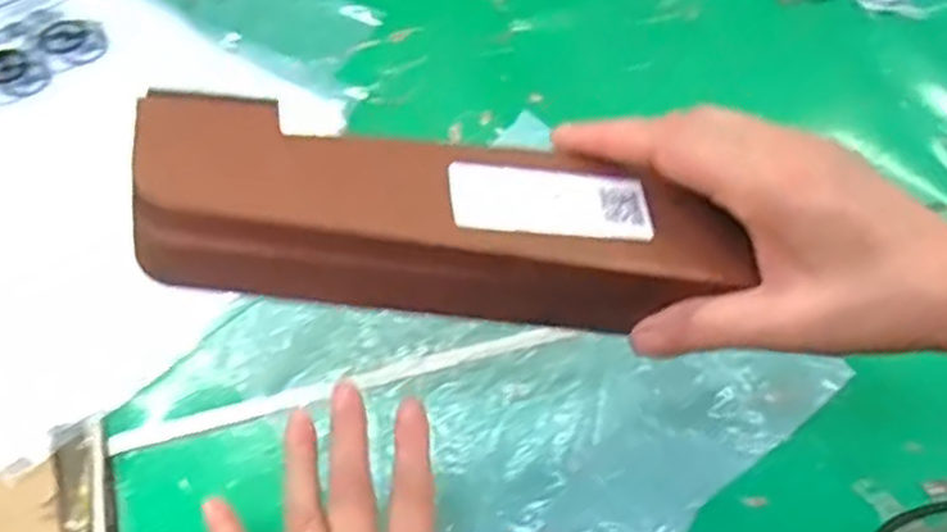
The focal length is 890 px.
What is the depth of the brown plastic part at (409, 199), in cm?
34.1
